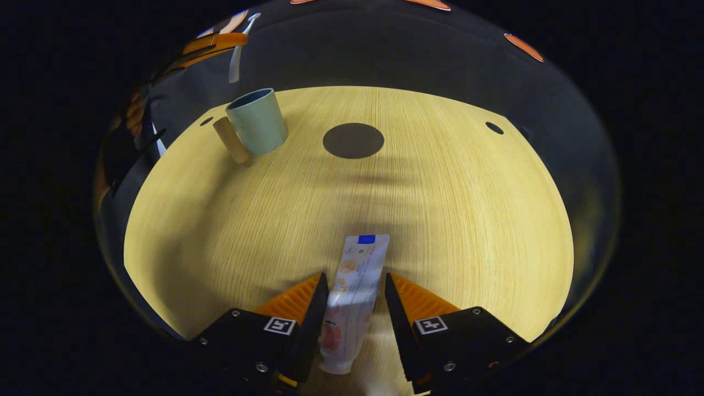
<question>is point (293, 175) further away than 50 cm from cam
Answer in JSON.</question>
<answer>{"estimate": false}</answer>
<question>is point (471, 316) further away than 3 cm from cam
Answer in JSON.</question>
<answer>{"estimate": true}</answer>
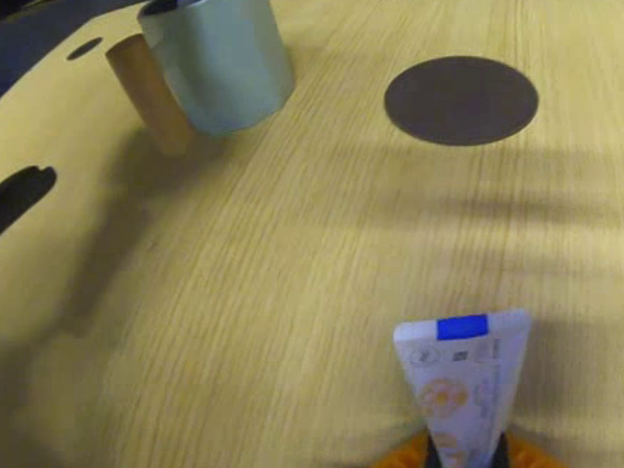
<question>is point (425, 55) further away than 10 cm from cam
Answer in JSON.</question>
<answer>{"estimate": true}</answer>
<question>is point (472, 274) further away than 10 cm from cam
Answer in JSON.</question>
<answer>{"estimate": true}</answer>
